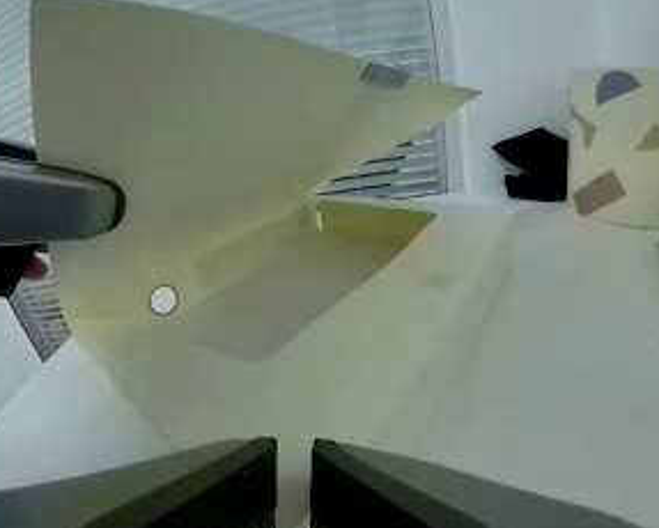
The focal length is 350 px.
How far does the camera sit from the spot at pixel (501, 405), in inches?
7.3 inches
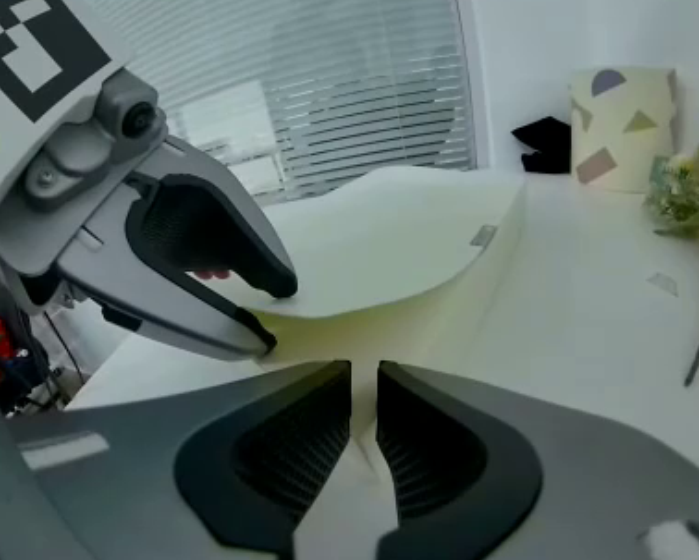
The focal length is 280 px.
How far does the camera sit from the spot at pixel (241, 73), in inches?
19.5 inches
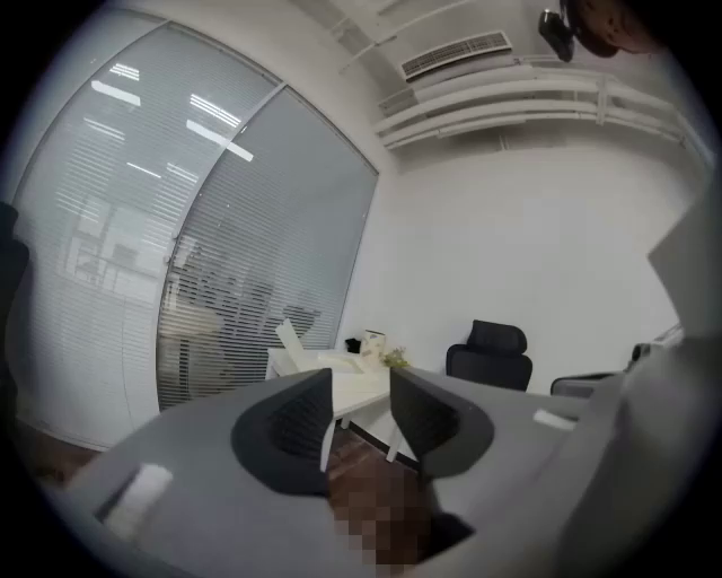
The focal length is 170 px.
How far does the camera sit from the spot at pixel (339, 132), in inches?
41.4 inches
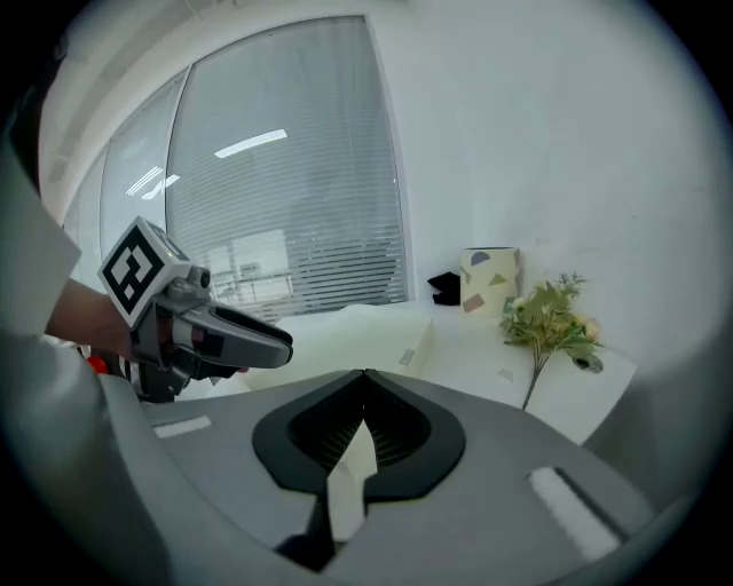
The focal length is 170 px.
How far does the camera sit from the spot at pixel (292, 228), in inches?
23.6 inches
